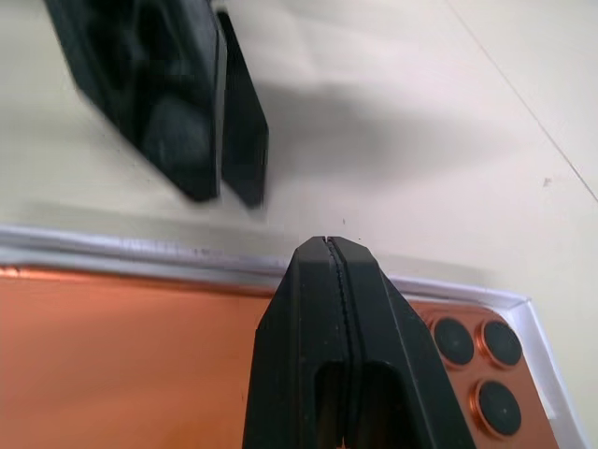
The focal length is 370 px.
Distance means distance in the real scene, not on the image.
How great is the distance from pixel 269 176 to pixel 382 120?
80 millimetres

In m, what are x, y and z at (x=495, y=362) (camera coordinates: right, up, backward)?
(0.068, -0.047, -0.124)

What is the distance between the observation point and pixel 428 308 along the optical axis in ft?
0.406

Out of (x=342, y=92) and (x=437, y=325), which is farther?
(x=342, y=92)

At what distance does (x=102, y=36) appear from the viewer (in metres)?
0.066

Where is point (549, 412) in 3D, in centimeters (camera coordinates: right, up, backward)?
(9.7, -7.1, -13.8)

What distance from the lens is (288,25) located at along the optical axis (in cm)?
21.1

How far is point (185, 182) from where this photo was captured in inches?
3.01

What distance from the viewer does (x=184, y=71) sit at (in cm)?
7.0

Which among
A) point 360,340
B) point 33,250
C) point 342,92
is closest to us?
point 360,340

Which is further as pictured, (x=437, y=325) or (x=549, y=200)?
(x=549, y=200)

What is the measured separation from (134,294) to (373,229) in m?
0.095

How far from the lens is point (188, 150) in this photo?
0.074m

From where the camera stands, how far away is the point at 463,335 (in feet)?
0.412

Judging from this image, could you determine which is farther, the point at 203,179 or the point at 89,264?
the point at 89,264

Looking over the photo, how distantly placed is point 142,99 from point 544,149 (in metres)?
0.255

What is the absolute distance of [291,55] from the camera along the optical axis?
0.647 feet

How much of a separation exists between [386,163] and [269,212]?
7.0 centimetres

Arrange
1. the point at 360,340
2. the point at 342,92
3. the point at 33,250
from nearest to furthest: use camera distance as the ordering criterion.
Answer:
1. the point at 360,340
2. the point at 33,250
3. the point at 342,92

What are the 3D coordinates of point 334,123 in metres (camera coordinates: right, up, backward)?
(0.020, 0.049, -0.180)

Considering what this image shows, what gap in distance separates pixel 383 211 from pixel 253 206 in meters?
0.059

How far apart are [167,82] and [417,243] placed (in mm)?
121

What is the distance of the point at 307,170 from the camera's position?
0.158 meters
